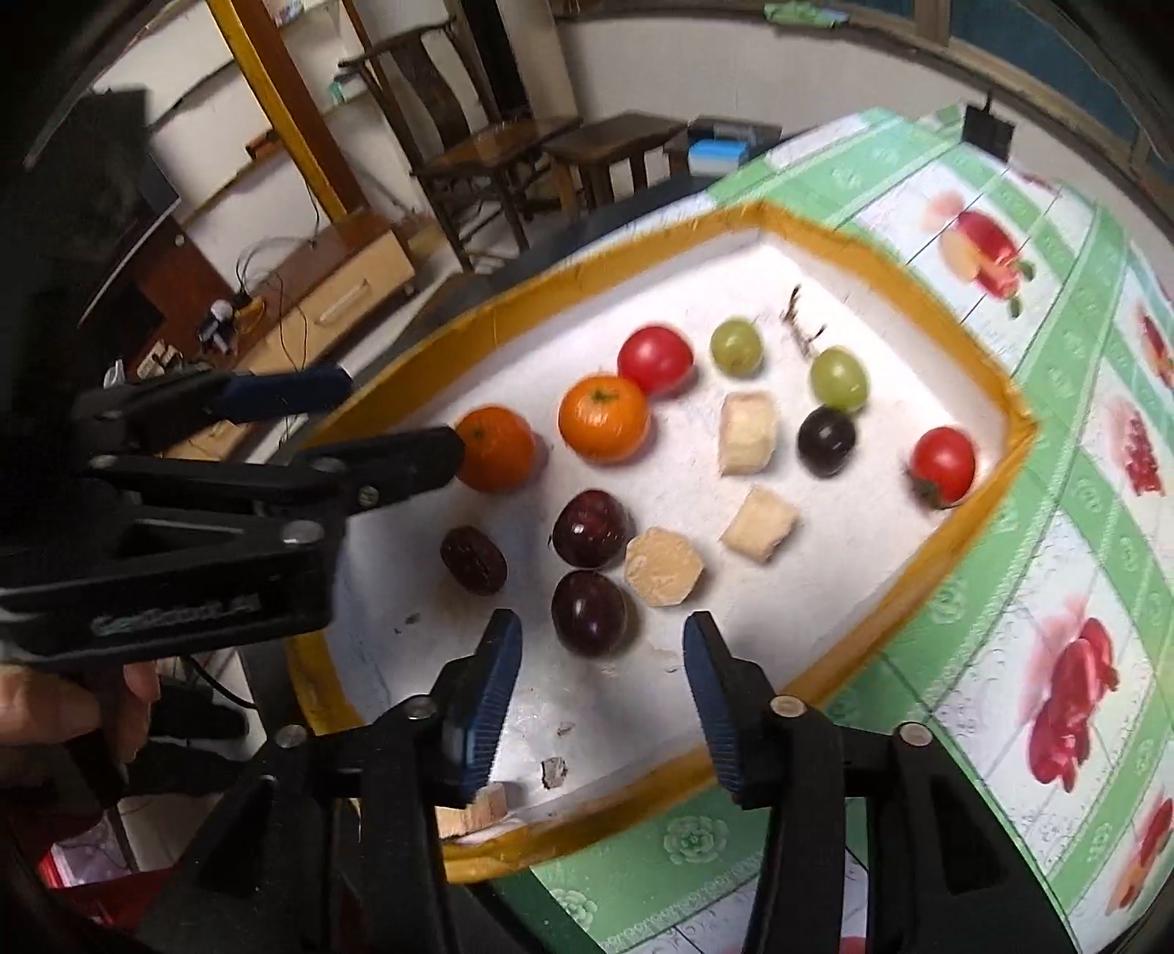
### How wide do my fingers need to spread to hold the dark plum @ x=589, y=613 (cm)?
About 2.9 centimeters.

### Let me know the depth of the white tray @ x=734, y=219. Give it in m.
About 0.205 meters.

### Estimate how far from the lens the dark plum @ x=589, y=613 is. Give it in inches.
About 5.5 inches.

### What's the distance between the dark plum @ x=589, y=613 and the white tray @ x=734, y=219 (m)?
About 0.216 meters.

